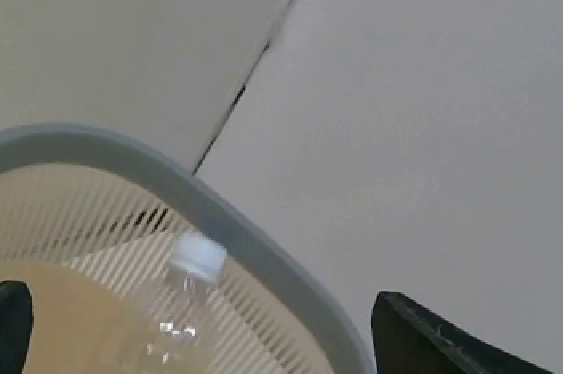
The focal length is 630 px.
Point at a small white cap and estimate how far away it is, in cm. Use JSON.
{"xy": [197, 254], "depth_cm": 38.3}
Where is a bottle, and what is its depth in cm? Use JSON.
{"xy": [147, 371], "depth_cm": 41.7}
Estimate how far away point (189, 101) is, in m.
0.666
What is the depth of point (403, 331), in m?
0.125
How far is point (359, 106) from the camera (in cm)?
61.0
